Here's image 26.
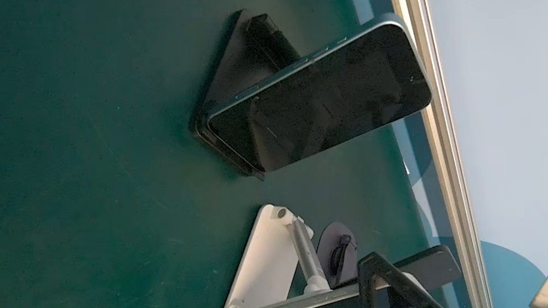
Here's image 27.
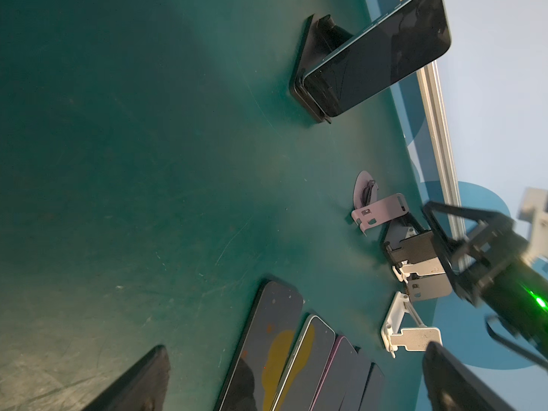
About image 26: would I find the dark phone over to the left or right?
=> Right
